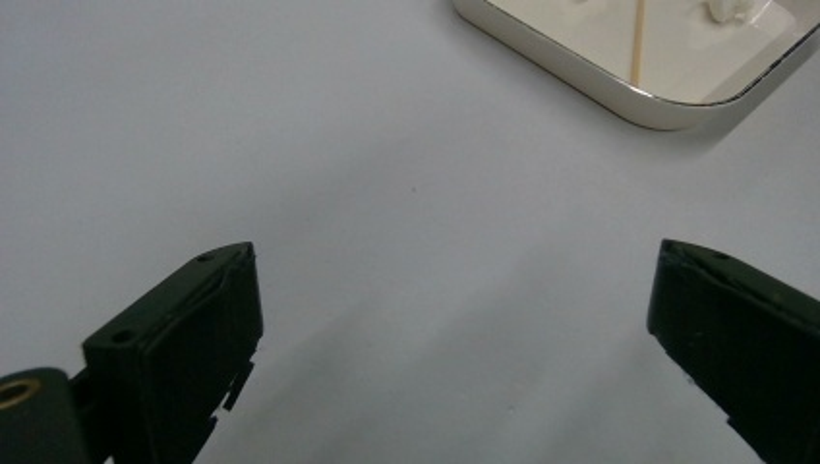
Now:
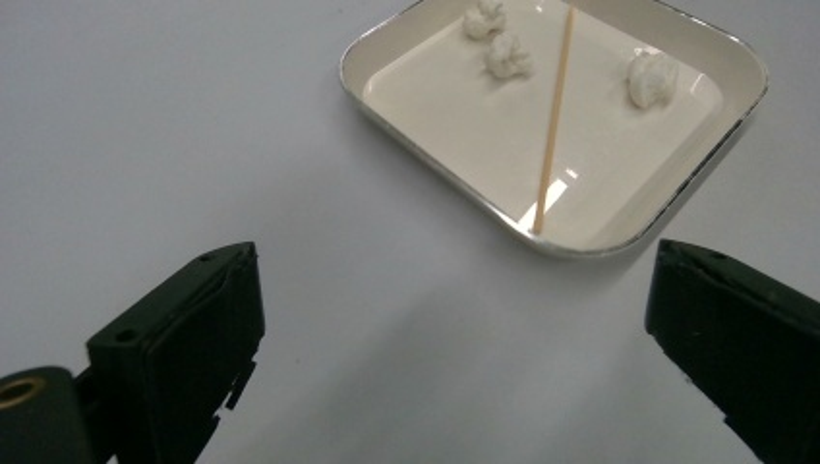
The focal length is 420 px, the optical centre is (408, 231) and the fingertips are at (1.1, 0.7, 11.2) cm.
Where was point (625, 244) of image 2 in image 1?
[724, 101]
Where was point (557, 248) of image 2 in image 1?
[660, 98]
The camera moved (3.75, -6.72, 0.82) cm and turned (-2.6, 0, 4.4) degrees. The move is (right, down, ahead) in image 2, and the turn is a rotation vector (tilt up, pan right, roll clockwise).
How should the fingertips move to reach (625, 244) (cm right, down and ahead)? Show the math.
Match in image 1: (724, 101)
Lens distortion: small
Without the rotation = (724, 101) rotated by (2.6, 0, -4.4) degrees = (717, 55)
Disparity in y = 55 - 244 = -189 px
Pixels from centre = 55 - 231 = -176 px
Depth = (focal length * move down - pixels from centre * move ahead) / disparity = (420 * (-6.72) - (-176) * 0.82) / (-189) = (-2822.4 - (-144.32)) / (-189) = -2678.08 / (-189) = 14.2 cm
Right of the camera = (x - centre x) * depth / focal length = (625 - 408) * 14.2 / 420 = 7.3 cm
Down from the camera = (y - centre y) * depth / focal length = (244 - 231) * 14.2 / 420 = 0.4 cm
From the fingertips = (right, down, depth) - fingertips = (7.3, 0.4, 14.2) - (1.1, 0.7, 11.2) = (6.2, -0.3, 3.0) cm
If I closed now, would that point be between the fingertips? no
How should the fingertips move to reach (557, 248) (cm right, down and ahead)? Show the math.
Match in image 1: (660, 98)
Lens distortion: small
Without the rotation = (660, 98) rotated by (2.6, 0, -4.4) degrees = (652, 57)
Disparity in y = 57 - 248 = -191 px
Pixels from centre = 57 - 231 = -174 px
Depth = (focal length * move down - pixels from centre * move ahead) / disparity = (420 * (-6.72) - (-174) * 0.82) / (-191) = (-2822.4 - (-142.68)) / (-191) = -2679.72 / (-191) = 14.0 cm
Right of the camera = (x - centre x) * depth / focal length = (557 - 408) * 14.0 / 420 = 5.0 cm
Down from the camera = (y - centre y) * depth / focal length = (248 - 231) * 14.0 / 420 = 0.6 cm
From the fingertips = (right, down, depth) - fingertips = (5.0, 0.6, 14.0) - (1.1, 0.7, 11.2) = (3.9, -0.1, 2.8) cm
If I closed now, would that point be between the fingertips? no
